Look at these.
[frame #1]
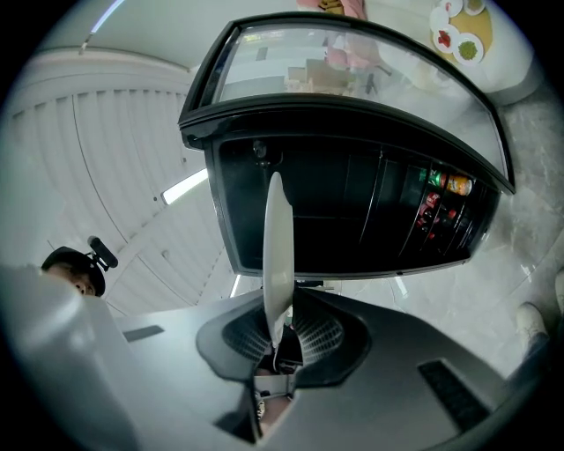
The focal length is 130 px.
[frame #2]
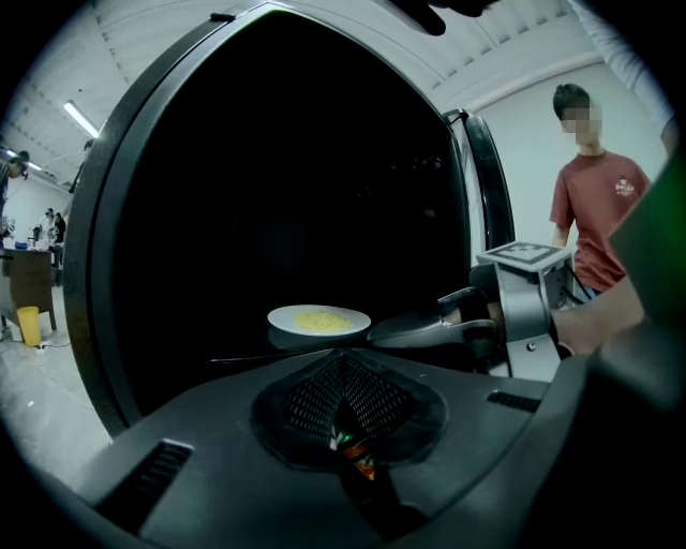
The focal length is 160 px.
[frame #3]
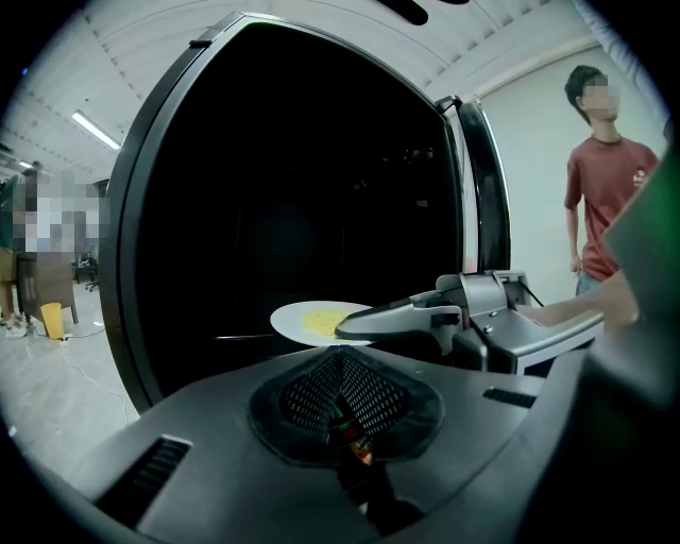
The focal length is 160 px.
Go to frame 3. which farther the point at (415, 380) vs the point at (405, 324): The point at (405, 324).
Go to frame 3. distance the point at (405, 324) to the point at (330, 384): 2.8 inches.
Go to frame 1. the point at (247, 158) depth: 10.0 inches.
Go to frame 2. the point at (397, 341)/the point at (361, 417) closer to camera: The point at (361, 417).
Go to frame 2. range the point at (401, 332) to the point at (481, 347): 2.3 inches.
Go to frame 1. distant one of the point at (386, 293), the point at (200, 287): The point at (200, 287).
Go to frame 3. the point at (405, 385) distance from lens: 2.4 inches.
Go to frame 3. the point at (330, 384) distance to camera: 3.6 inches.
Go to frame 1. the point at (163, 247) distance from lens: 63.5 inches.
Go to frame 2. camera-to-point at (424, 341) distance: 4.0 inches.
